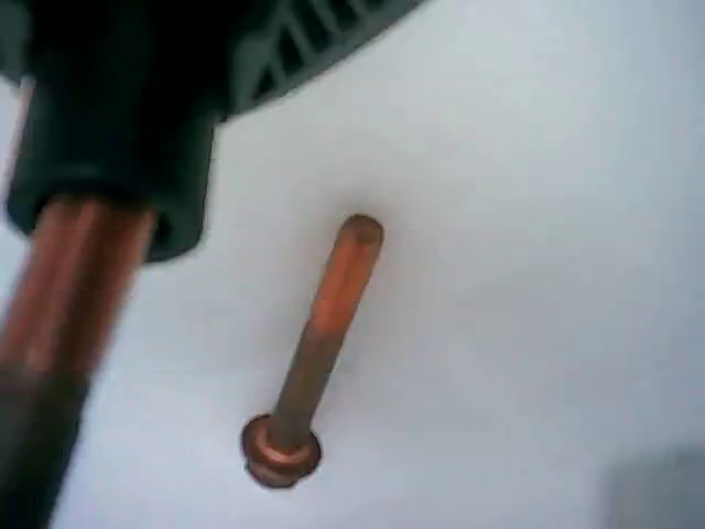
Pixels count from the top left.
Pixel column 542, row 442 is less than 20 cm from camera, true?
Nope
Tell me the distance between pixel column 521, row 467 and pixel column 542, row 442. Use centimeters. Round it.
roughly 2 cm
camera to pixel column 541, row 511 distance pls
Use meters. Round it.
About 0.29 m.
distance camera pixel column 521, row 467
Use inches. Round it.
It's roughly 11 in from the lens.
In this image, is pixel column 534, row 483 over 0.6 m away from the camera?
Nope
